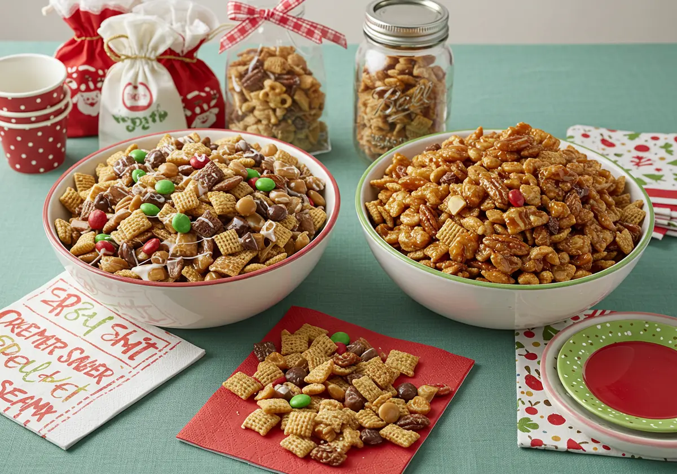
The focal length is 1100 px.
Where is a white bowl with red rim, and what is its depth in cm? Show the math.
Pixel: (197, 293)
Opposite edges: (57, 257), (322, 253)
Size in the image = √((322 - 57)² + (257 - 253)²) = 265 px
True size ≈ 19.7 cm
Depth = focal length · true size / size in the image = 1100 · 19.7 / 265 = 81.8 cm
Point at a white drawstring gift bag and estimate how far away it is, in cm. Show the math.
Pixel: (137, 80)
Opposite edges: (137, 14), (137, 135)
Size in the image = 135 - 14 = 121 px
True size ≈ 11.5 cm
Depth = focal length · true size / size in the image = 1100 · 11.5 / 121 = 104.5 cm
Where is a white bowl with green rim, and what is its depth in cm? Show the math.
Pixel: (495, 294)
Opposite edges: (366, 241), (619, 284)
Size in the image = √((619 - 366)² + (284 - 241)²) = 257 px
True size ≈ 18.9 cm
Depth = focal length · true size / size in the image = 1100 · 18.9 / 257 = 80.9 cm
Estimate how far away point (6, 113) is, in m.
1.00
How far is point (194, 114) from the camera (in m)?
1.10
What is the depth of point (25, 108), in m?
1.00
